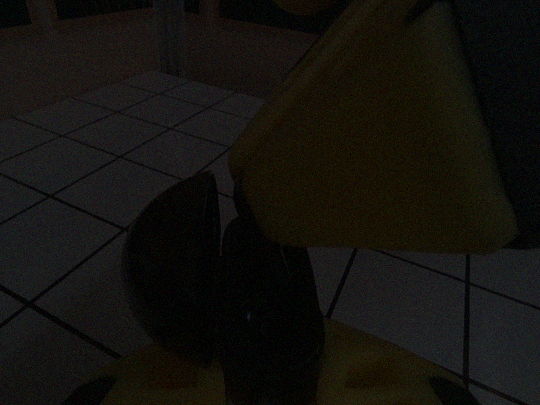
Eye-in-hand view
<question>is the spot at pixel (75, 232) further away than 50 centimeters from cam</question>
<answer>nope</answer>
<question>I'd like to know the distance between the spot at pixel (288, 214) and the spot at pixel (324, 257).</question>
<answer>approximately 28 centimeters</answer>
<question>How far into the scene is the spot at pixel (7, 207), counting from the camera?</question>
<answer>approximately 34 centimeters</answer>
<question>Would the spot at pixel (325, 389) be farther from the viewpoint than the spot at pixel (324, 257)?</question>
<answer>nope</answer>
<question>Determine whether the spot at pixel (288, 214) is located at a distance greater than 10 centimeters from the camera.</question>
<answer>nope</answer>
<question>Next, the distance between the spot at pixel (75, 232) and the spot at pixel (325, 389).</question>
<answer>approximately 32 centimeters</answer>
